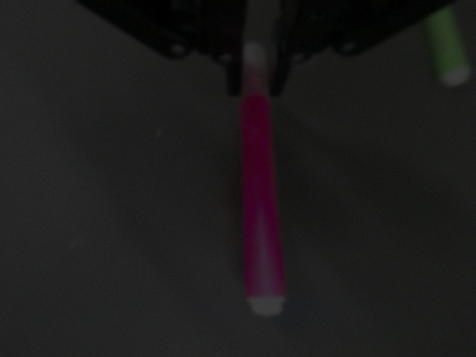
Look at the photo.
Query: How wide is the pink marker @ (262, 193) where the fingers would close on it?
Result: roughly 1.4 cm
